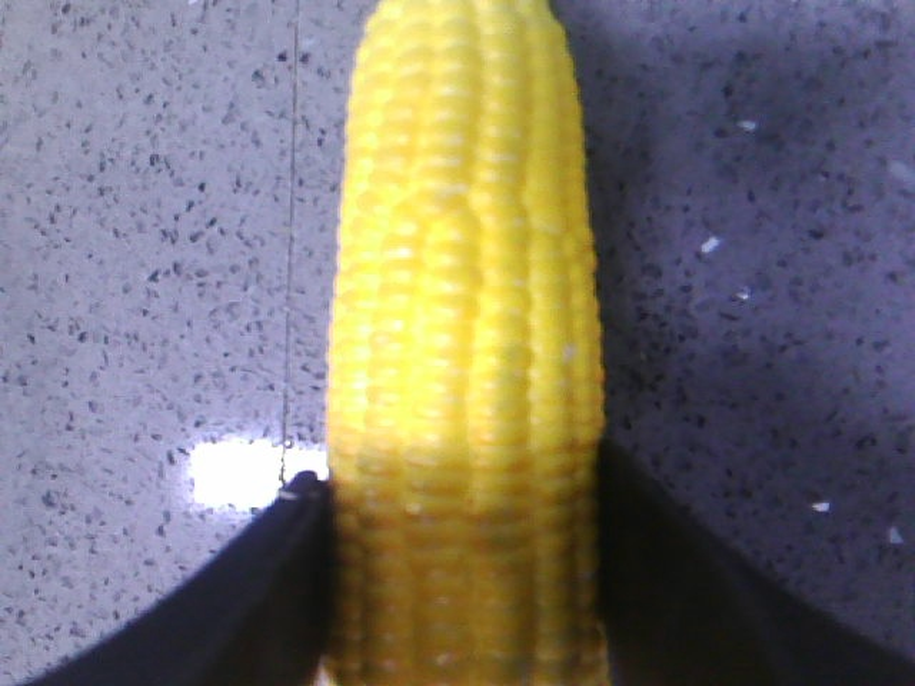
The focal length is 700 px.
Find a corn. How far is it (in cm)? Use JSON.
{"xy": [465, 396], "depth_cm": 10.1}
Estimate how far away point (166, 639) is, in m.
0.070
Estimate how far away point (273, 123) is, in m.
0.156
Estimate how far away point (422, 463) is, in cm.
9.9
